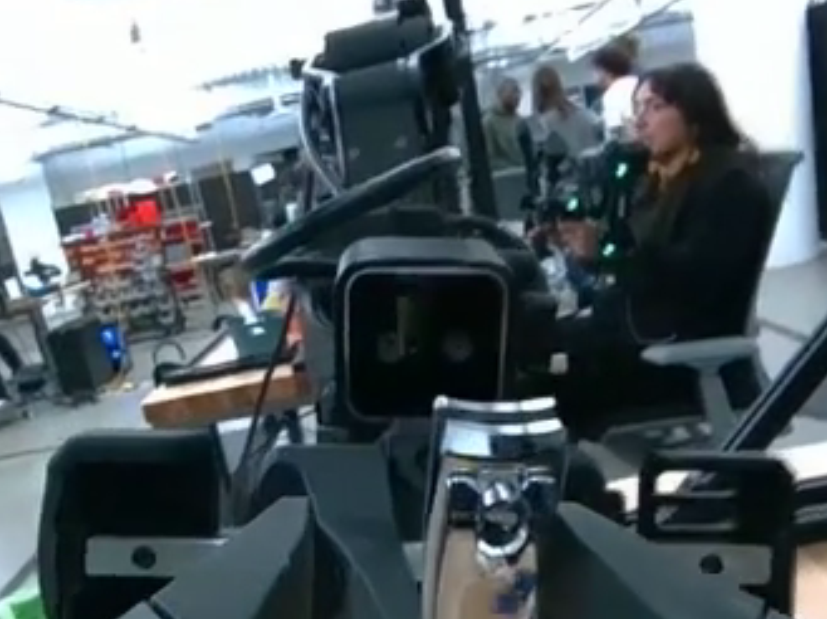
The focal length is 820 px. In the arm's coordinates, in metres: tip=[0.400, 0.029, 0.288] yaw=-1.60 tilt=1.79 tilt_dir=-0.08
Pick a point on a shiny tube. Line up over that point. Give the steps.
Shiny tube: at (476, 590)
Going straight down, the gripper lands at: (436, 551)
Gap right in the picture ≈ 0.004 m
Gap up in the picture ≈ 0.003 m
Picture right, in the arm's axes = (cos(yaw), sin(yaw)) = (cos(-1.60), sin(-1.60)) = (-0.029, -1.000)
Picture up, in the arm's axes = (-sin(yaw), cos(yaw)) = (1.000, -0.029)
Move = gap right × picture right + gap up × picture up = 0.004 × (-0.029, -1.000) + 0.003 × (1.000, -0.029) = (0.003, -0.004) m
Goal = tip + move = (0.400, 0.029) + (0.003, -0.004) = (0.403, 0.025) m
Distance to move = √(0.003² + (-0.004)²) = 0.005 m
Already lined up (within 0.02 m)? 0.005 < 0.02, so yes
